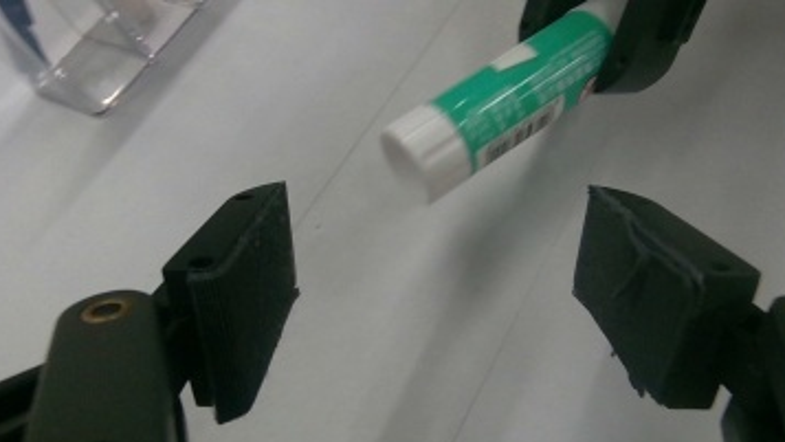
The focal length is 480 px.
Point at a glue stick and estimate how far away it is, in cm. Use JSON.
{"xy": [454, 135], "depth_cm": 12.4}
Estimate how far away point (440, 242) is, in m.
0.175
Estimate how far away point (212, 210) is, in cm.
19.9
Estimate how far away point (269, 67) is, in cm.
23.0
